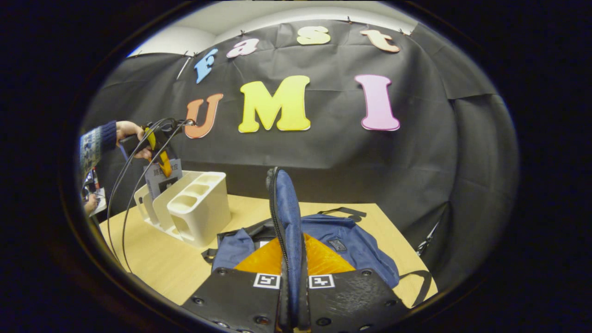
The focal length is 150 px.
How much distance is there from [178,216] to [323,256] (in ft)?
1.256

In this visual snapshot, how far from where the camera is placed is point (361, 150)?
568 mm

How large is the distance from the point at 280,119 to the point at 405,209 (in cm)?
76.9

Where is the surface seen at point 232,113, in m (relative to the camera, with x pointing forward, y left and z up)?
(0.655, 0.309, 0.386)

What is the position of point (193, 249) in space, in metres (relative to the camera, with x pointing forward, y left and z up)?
(0.341, 0.307, -0.236)

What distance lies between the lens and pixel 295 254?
100mm

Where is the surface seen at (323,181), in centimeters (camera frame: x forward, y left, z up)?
(65.7, -13.3, -0.5)

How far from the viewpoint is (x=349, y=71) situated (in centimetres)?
48.0

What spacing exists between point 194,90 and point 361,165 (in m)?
1.069

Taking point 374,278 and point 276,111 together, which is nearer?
point 374,278

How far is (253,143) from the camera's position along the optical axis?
679 millimetres

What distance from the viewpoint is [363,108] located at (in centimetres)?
51.1

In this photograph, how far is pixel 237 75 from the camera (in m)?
0.586

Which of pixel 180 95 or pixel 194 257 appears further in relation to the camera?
pixel 180 95

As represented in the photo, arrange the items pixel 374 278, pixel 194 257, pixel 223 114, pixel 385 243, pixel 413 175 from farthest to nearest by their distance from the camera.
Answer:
pixel 223 114 → pixel 413 175 → pixel 385 243 → pixel 194 257 → pixel 374 278

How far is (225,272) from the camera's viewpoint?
6.7 centimetres

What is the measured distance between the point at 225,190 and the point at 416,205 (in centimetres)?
83.7

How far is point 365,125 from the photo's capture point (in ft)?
1.722

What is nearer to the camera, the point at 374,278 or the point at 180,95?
the point at 374,278

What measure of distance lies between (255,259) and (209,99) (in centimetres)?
92.2

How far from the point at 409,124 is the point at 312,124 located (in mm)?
433

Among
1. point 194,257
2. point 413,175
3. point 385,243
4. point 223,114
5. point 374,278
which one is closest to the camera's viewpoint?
point 374,278

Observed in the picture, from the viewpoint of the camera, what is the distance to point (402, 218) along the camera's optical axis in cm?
60.5
